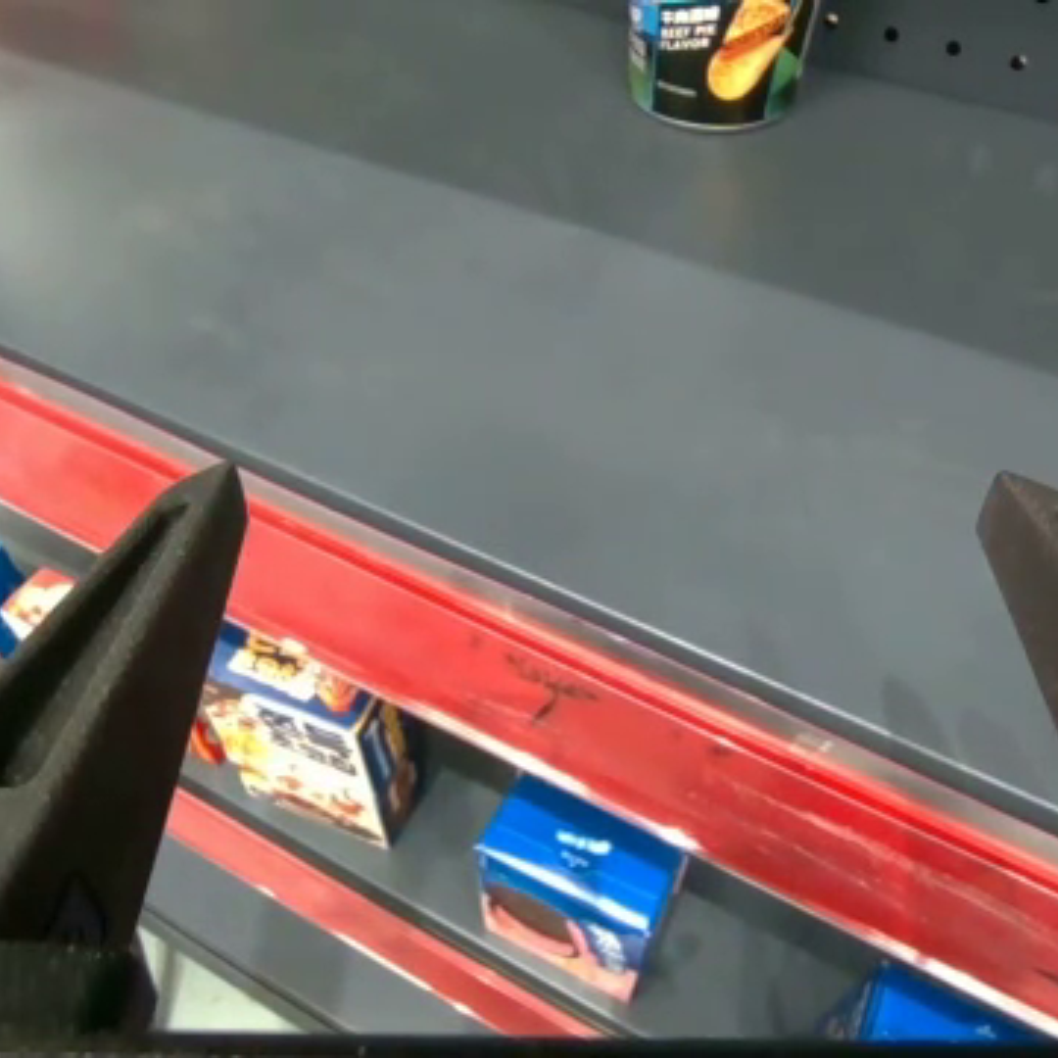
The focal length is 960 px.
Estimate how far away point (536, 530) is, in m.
0.274
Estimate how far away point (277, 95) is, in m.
0.411
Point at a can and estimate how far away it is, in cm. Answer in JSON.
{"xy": [715, 48], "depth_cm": 37.5}
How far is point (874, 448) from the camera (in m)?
0.297
